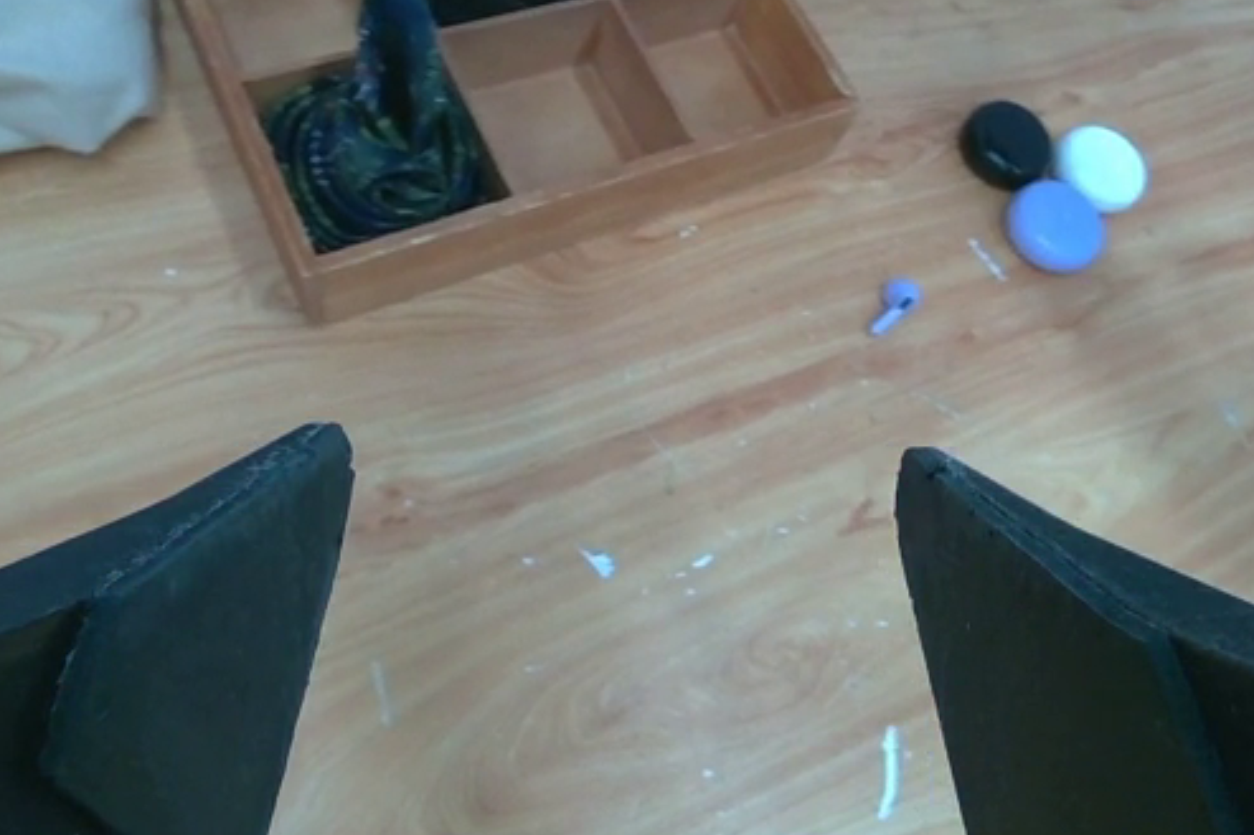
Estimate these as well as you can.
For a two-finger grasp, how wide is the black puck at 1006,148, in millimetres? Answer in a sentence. The estimated width of the black puck at 1006,148 is 48 millimetres.
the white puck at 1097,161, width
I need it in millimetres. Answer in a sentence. The true width of the white puck at 1097,161 is 51 millimetres.
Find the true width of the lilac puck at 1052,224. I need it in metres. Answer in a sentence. For the lilac puck at 1052,224, the width is 0.050 metres.
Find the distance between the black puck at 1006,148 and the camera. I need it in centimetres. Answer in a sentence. From where the picture was taken, the black puck at 1006,148 is about 50.2 centimetres away.
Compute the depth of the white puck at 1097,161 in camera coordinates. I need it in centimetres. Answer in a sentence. The white puck at 1097,161 has a depth from the camera of 51.3 centimetres.
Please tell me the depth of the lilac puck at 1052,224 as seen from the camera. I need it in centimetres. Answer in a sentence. The depth of the lilac puck at 1052,224 is 48.7 centimetres.
